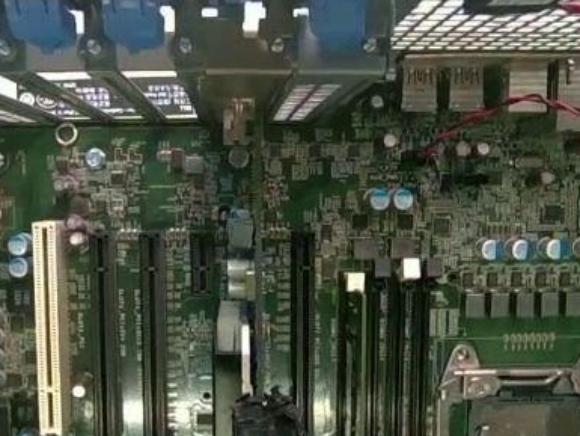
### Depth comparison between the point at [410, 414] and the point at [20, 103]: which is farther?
point at [410, 414]

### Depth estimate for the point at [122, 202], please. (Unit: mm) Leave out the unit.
237

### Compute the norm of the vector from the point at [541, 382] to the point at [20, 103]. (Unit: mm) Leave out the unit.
229

